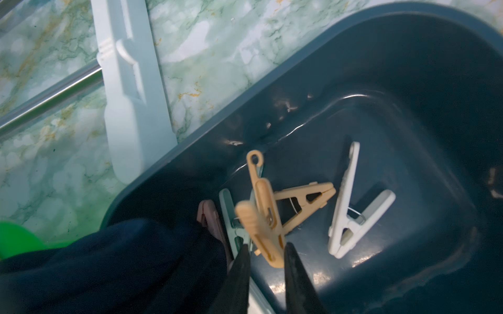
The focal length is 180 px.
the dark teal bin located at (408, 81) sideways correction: 9.5 cm to the right
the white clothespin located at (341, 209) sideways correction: 5.5 cm to the right
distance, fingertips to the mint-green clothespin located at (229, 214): 5.3 cm
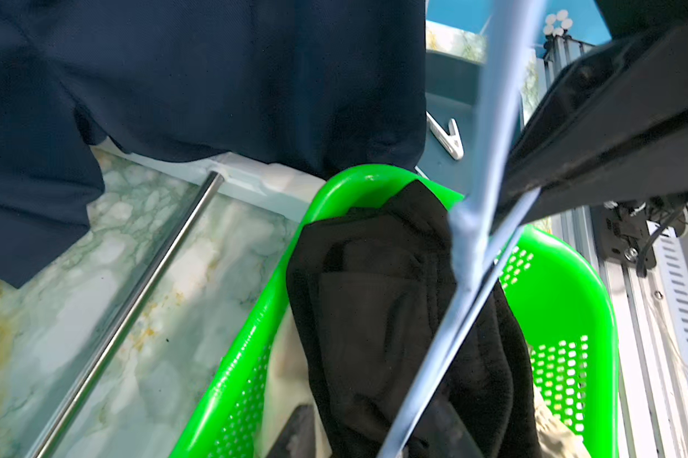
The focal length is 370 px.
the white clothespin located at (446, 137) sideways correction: 10.7 cm to the right
